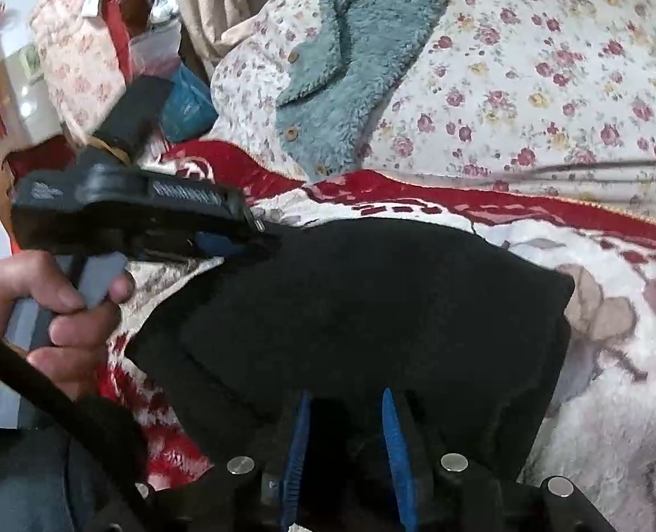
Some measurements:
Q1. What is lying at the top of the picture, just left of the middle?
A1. a fuzzy teal garment with buttons

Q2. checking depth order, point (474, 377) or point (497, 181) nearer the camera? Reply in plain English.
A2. From the camera's viewpoint, the closer of point (474, 377) and point (497, 181) is point (474, 377).

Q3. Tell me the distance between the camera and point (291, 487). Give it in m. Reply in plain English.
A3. The depth at point (291, 487) is 0.07 meters.

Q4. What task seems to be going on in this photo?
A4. folding a black garment

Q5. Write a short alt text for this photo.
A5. Hand-held grippers work on a folded black garment lying on a red and white blanket.

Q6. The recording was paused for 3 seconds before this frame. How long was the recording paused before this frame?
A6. 3 seconds

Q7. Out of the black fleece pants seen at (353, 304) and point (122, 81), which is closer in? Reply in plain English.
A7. Looking at the black fleece pants seen at (353, 304) and point (122, 81), what sits nearer the lens is the black fleece pants seen at (353, 304).

